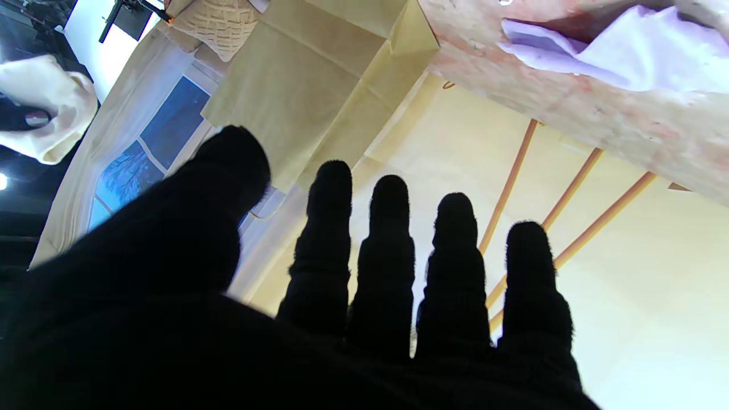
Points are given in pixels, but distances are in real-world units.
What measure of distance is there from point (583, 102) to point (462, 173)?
221 millimetres

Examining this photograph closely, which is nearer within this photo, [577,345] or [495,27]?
[495,27]

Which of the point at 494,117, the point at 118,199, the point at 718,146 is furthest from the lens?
the point at 118,199

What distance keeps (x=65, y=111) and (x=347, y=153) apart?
29.4 centimetres

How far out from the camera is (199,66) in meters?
0.82

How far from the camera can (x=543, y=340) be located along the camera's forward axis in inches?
3.92

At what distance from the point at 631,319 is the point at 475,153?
30.6 centimetres

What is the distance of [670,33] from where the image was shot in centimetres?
16.9

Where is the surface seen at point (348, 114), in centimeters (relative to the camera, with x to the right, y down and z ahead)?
(-2.3, -10.8, 39.0)

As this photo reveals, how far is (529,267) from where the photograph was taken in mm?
116

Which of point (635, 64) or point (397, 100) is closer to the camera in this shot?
point (635, 64)

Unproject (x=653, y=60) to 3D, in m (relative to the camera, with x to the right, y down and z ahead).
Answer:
(0.178, -0.087, 0.190)

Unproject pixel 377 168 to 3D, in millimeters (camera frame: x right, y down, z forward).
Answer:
(20, -65, 625)

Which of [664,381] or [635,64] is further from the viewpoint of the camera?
[664,381]

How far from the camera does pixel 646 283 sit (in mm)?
372

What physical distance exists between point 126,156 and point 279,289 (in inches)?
21.44

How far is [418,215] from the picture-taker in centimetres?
55.8

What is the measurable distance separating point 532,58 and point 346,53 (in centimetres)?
19.7

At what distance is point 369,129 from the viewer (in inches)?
16.78

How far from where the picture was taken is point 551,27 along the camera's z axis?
0.830 feet

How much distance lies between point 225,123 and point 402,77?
9.75 inches

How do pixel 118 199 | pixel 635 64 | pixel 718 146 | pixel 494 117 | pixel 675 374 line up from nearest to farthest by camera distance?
pixel 635 64, pixel 718 146, pixel 675 374, pixel 494 117, pixel 118 199

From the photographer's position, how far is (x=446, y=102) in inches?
22.73
